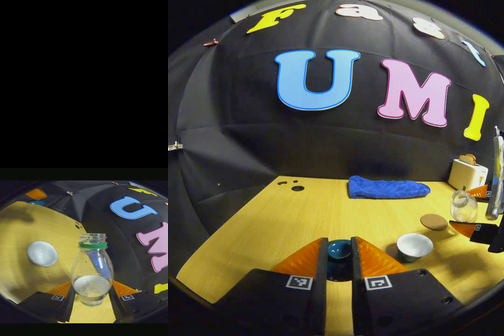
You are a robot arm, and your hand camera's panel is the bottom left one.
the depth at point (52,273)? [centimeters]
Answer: 21.0 centimeters
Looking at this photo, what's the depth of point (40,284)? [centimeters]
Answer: 15.7 centimeters
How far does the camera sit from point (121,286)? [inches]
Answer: 3.9 inches
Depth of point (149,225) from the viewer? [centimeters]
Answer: 30.7 centimeters
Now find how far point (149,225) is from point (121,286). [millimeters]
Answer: 486 millimeters
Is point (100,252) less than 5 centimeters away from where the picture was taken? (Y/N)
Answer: N
